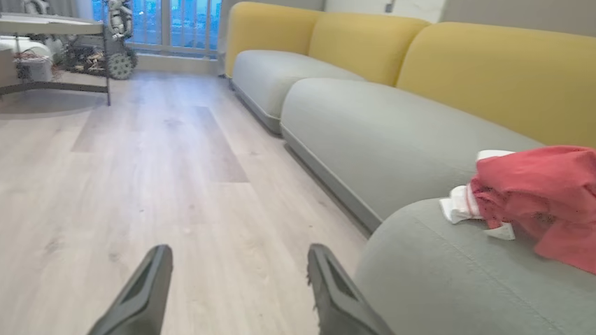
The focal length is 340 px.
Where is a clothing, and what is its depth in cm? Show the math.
Location: (559, 200)
Edge pixels: (550, 259), (588, 147)
Span in the image = √((588 − 550)² + (259 − 147)²) = 118 px
True span ≈ 14.6 cm
Distance from the camera = focal length × true span ÷ span in the image = 340 × 14.6 ÷ 118 = 42.1 cm
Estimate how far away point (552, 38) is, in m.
1.087
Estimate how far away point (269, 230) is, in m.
1.093
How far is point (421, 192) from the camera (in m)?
0.840
